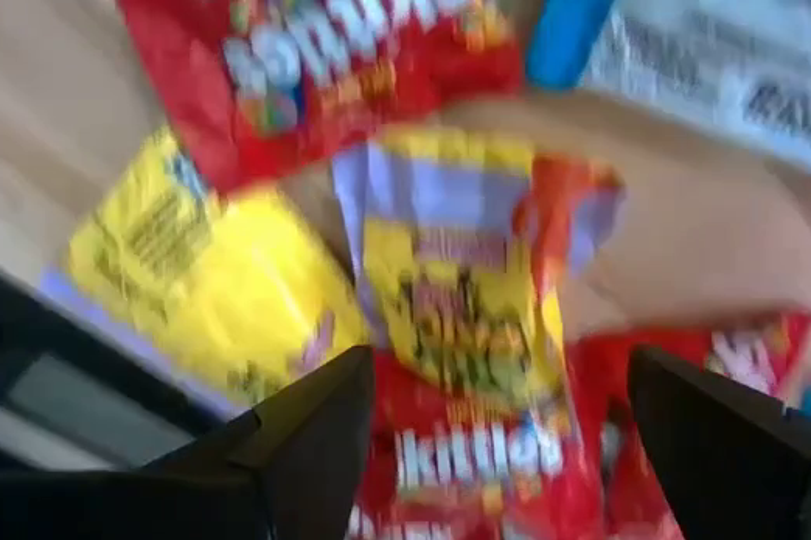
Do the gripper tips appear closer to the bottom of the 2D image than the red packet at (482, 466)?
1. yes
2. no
2
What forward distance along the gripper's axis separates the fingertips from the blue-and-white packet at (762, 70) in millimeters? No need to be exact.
13mm
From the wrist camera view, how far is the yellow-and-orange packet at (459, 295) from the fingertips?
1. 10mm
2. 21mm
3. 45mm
2
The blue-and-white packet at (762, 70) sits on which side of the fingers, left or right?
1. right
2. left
1
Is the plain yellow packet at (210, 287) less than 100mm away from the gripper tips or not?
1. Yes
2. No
1
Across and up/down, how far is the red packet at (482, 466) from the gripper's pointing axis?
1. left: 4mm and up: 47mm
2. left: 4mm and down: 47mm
2
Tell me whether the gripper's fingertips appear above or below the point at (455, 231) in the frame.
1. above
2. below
2
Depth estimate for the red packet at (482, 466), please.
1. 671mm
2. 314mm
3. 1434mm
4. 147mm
4
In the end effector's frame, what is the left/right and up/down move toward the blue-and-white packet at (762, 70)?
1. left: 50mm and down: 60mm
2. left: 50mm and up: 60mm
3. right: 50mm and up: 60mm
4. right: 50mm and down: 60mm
3
